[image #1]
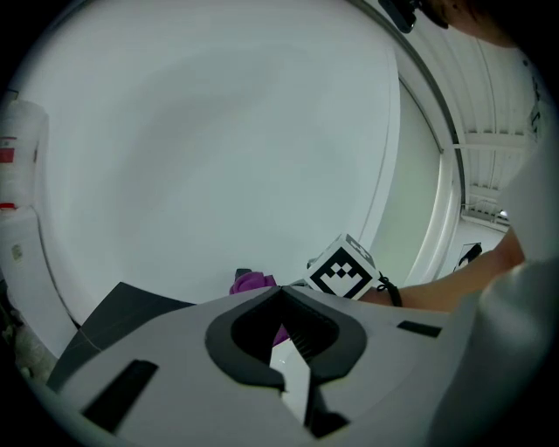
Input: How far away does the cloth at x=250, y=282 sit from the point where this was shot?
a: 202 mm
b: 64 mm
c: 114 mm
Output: a: 202 mm
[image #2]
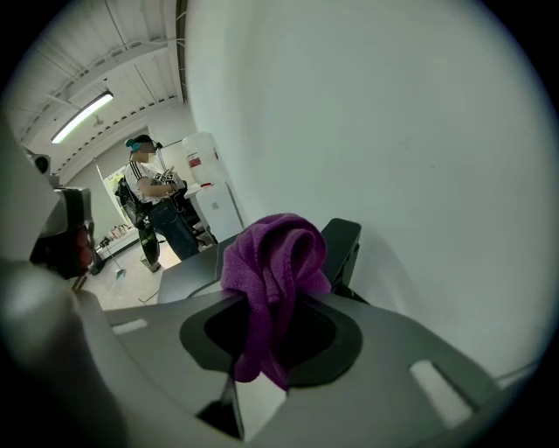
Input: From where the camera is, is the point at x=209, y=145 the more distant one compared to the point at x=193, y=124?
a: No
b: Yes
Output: a: No
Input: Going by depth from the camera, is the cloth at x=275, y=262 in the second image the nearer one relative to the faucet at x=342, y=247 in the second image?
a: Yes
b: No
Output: a: Yes
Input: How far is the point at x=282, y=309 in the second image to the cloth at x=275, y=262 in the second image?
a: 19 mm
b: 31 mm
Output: b: 31 mm
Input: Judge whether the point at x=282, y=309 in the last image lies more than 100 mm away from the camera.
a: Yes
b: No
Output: b: No
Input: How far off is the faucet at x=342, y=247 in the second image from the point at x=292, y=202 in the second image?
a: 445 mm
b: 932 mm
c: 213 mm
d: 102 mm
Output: c: 213 mm
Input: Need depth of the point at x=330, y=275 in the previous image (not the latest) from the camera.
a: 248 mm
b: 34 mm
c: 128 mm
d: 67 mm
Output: c: 128 mm
